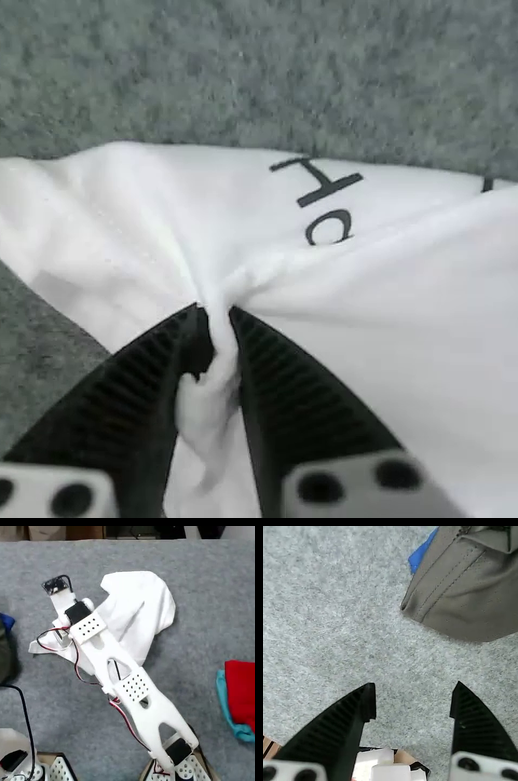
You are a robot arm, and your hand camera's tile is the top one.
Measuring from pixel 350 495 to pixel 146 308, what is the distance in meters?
0.092

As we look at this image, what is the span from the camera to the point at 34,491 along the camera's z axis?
7.2 centimetres

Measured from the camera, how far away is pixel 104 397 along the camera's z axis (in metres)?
0.098

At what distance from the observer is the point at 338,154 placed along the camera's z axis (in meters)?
0.147

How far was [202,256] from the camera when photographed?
14.4cm

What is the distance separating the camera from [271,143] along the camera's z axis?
0.147m

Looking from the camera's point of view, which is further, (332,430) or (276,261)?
(276,261)

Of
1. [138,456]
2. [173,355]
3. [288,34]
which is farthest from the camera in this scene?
[288,34]

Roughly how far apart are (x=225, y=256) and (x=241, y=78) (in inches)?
2.06

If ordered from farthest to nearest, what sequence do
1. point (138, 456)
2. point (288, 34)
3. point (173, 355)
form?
point (288, 34)
point (173, 355)
point (138, 456)

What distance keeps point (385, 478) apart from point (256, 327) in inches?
2.24

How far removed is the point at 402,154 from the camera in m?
0.146

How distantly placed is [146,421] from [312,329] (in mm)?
72

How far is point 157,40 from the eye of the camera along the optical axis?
0.463 ft

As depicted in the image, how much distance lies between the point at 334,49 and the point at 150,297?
9.0 cm

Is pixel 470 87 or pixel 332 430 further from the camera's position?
pixel 470 87

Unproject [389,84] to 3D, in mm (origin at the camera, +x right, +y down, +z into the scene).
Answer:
(37, -50, 142)

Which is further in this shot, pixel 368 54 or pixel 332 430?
pixel 368 54

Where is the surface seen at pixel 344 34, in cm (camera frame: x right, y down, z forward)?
(2.4, -6.3, 13.9)

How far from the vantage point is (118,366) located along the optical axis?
106mm

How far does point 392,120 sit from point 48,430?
0.389 feet

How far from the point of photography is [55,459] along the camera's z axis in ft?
0.267

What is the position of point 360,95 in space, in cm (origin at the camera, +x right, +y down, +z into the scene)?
(2.9, -4.7, 14.3)
